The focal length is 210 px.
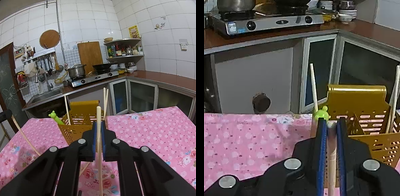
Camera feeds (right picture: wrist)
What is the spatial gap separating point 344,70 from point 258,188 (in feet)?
5.043

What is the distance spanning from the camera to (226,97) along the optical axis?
1157 millimetres

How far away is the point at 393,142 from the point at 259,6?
4.872ft

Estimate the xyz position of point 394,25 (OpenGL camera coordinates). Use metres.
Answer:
(0.818, 0.640, -1.647)

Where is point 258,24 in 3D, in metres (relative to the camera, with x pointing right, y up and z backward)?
(-0.252, 0.399, -1.101)

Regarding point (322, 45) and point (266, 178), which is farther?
point (322, 45)

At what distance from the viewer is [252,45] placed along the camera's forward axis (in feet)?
3.446

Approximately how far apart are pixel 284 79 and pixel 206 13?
0.719 metres

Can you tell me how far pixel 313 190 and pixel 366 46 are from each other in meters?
1.350

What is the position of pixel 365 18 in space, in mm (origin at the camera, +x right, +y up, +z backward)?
(607, 767, -1853)

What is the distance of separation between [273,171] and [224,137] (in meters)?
0.403

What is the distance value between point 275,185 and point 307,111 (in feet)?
5.139

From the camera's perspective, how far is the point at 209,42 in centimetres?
98.8

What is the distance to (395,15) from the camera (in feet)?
5.277

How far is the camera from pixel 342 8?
1.814 m

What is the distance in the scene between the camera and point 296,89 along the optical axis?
1495 millimetres

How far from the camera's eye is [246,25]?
1.059 meters

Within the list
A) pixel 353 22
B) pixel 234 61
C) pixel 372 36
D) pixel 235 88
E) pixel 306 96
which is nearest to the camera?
pixel 234 61

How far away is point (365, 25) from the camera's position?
168.8cm

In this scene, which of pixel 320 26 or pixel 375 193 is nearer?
pixel 375 193

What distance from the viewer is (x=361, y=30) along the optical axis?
4.802ft

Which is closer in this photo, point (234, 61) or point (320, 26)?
point (234, 61)

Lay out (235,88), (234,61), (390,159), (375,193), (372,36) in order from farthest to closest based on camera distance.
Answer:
(372,36)
(235,88)
(234,61)
(390,159)
(375,193)
